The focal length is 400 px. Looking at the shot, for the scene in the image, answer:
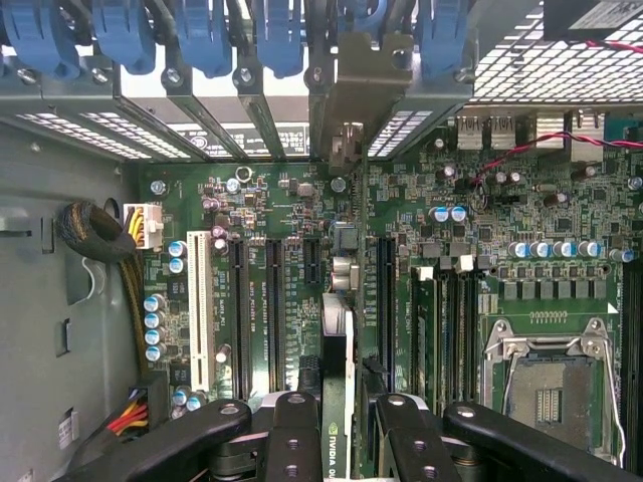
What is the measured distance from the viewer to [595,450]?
0.229 metres

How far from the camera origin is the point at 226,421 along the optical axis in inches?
3.64

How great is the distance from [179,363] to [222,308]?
0.039 meters

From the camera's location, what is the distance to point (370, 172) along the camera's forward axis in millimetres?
222

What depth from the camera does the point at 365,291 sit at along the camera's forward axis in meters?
0.223

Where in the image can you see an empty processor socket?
(548, 386)

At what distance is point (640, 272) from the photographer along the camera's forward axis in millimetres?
225

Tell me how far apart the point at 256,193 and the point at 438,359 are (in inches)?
5.50

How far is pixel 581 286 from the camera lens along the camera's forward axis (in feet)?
0.740

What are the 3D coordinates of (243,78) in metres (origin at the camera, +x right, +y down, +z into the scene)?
(-0.022, -0.047, 0.111)

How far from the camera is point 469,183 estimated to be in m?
0.220

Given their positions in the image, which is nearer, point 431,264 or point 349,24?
point 349,24

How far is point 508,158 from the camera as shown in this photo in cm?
22.0

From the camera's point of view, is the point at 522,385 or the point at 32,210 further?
the point at 522,385

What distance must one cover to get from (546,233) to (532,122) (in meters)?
0.066

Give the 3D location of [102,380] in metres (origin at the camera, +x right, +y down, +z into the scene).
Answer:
(-0.107, 0.066, 0.193)

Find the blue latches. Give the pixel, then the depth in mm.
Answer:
(206, 41), 99 mm

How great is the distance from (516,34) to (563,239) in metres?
0.147

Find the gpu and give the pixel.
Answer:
[342,332]

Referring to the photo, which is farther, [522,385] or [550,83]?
[522,385]
